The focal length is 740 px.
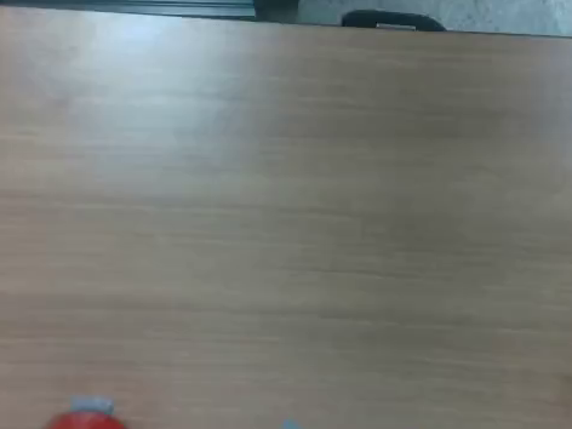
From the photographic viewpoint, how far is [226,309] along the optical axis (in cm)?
57.1

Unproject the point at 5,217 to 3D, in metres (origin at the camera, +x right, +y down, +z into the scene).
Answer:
(-0.209, 0.002, 0.560)

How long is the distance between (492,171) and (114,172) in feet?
0.931

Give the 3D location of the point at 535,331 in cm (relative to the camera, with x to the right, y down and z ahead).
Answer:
(19.4, 9.1, 57.6)

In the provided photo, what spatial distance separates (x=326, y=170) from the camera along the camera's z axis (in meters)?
0.557

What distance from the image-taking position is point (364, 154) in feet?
1.822

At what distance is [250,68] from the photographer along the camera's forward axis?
54.5 centimetres

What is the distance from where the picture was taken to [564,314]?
57.5 centimetres

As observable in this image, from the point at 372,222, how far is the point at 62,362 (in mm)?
262

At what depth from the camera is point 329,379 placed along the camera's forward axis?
1.903 feet

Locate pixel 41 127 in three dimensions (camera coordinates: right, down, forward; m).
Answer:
(-0.179, -0.064, 0.550)

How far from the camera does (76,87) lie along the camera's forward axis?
546 mm

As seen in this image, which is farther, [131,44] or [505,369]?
[505,369]

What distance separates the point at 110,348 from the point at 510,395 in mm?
315

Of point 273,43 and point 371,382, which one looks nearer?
point 273,43

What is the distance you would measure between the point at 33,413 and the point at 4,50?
27.6cm

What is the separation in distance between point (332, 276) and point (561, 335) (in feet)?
0.606

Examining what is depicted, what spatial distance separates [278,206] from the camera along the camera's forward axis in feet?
1.839

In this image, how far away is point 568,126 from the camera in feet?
1.818

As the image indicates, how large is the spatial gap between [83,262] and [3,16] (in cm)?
18.6
